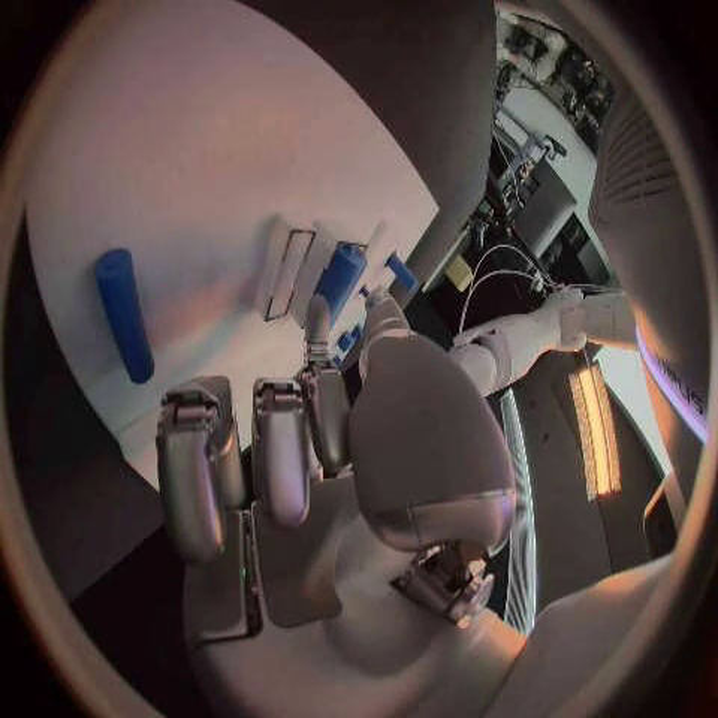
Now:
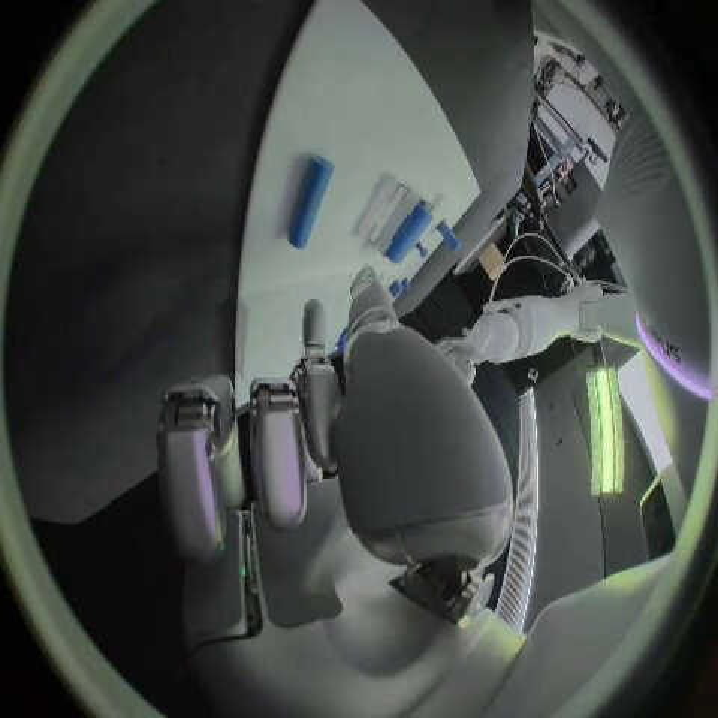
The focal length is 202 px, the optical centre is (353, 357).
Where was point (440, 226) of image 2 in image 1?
[390, 261]
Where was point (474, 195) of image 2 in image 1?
[432, 214]
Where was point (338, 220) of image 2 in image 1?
[213, 308]
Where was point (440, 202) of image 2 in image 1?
[383, 235]
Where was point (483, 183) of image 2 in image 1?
[442, 198]
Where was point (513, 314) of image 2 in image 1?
[488, 344]
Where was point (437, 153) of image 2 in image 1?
[363, 167]
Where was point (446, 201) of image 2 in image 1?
[392, 230]
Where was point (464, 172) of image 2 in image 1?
[414, 188]
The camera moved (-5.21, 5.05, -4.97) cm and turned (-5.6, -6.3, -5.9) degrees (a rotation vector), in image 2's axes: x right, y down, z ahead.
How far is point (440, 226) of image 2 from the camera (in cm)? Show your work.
In image 1: (390, 261)
Lens distortion: too large to triangulate
Estimated depth ≈ 26.6 cm
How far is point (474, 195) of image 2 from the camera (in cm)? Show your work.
In image 1: (432, 214)
Lens distortion: too large to triangulate
Estimated depth ≈ 27.8 cm
